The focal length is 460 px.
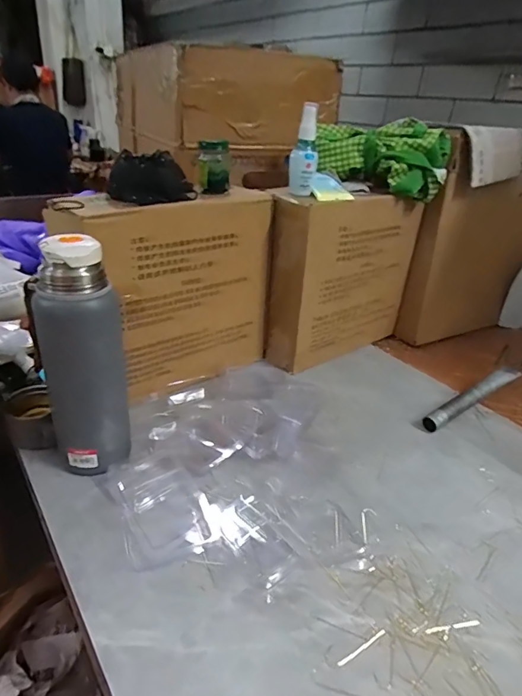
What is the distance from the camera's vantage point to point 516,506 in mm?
529

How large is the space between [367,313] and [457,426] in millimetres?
264

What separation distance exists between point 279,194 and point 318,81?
1.072 feet

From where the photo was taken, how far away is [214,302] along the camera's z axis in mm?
678

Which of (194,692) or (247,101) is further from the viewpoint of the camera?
(247,101)

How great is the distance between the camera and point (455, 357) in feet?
2.824

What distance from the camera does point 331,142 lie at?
759 millimetres

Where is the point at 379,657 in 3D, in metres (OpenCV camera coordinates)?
(0.096, 0.251, 0.371)

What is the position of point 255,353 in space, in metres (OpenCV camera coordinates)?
(-0.009, 0.009, 0.761)

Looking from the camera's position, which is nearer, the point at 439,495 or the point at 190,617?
the point at 190,617

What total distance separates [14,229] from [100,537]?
898 millimetres

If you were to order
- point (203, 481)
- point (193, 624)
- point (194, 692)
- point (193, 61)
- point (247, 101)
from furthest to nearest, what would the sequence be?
point (247, 101) → point (193, 61) → point (203, 481) → point (193, 624) → point (194, 692)

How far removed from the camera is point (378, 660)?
36.9cm

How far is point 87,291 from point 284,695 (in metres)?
0.376

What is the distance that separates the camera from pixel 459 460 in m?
0.596

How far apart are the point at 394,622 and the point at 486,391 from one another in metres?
0.401

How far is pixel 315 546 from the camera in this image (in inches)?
18.10

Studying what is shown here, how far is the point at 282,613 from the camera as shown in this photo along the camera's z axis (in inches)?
15.77

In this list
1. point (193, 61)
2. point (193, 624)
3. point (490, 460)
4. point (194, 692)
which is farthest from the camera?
point (193, 61)

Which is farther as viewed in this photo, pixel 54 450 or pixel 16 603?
pixel 16 603

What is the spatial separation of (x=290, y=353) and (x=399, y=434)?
0.215 meters

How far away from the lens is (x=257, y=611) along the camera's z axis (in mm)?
401

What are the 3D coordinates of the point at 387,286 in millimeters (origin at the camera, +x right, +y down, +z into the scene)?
(231, -112, 834)
